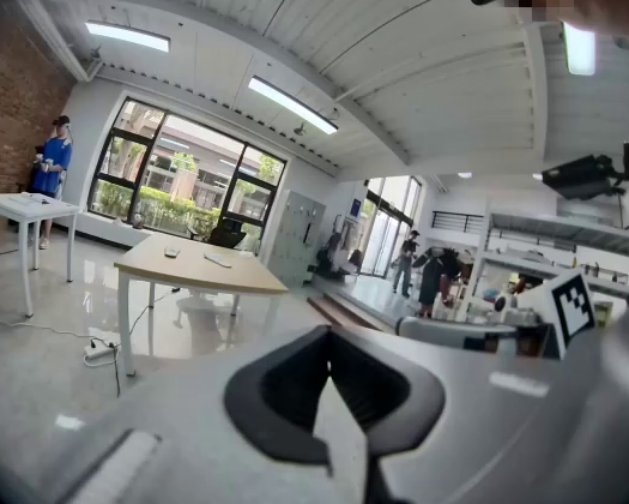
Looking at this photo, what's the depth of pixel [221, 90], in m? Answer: About 1.898 metres
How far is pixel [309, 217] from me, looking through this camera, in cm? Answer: About 342.0 centimetres
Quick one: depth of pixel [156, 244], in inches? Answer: About 42.3 inches
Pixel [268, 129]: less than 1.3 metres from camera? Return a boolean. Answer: False
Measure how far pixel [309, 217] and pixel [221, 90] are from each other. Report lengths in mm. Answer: About 2645 millimetres
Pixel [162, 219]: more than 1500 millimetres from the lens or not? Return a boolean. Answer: True
